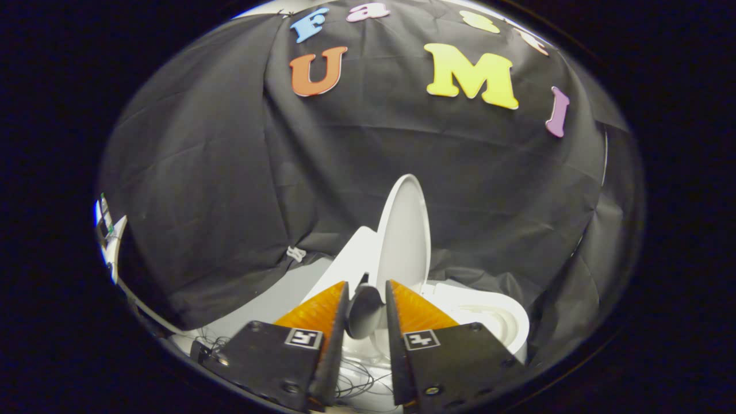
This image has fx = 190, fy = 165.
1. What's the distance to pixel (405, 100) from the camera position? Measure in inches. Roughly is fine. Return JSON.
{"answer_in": 27}
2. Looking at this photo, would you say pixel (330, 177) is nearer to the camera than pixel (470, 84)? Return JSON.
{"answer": false}
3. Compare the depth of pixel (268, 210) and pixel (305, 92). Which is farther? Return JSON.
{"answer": "pixel (268, 210)"}
